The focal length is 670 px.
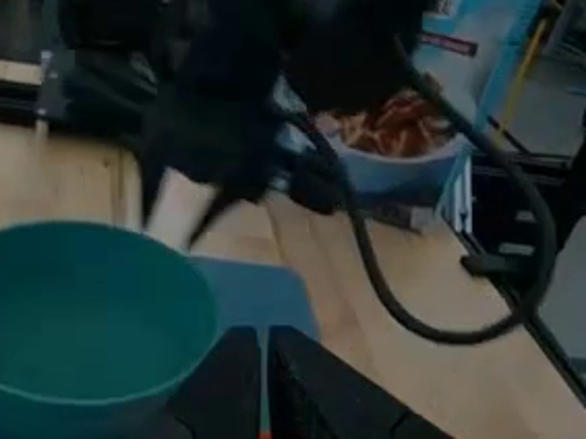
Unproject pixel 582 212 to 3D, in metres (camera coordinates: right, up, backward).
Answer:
(0.354, 0.008, -0.877)

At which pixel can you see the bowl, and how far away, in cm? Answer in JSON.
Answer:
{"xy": [71, 328], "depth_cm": 39.4}

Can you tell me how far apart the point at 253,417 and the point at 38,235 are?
343 mm

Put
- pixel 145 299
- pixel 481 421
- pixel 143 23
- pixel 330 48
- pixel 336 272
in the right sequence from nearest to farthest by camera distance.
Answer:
1. pixel 330 48
2. pixel 145 299
3. pixel 481 421
4. pixel 336 272
5. pixel 143 23

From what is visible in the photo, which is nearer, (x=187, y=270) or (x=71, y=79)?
(x=187, y=270)

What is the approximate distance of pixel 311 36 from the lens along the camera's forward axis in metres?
0.309

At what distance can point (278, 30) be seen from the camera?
329 mm

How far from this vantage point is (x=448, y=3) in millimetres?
577

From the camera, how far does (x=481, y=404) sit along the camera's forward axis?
473 mm

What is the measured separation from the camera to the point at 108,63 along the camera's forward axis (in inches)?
26.08

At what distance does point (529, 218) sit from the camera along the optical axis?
845 millimetres

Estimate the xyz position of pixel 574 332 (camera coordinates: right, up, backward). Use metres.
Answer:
(0.898, -0.367, -2.267)

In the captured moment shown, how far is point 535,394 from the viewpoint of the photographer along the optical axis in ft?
1.637

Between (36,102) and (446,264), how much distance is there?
0.437m

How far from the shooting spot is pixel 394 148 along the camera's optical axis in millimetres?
643

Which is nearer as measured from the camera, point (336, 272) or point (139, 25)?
point (336, 272)

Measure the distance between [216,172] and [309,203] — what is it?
0.075 meters

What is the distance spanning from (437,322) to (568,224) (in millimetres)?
404
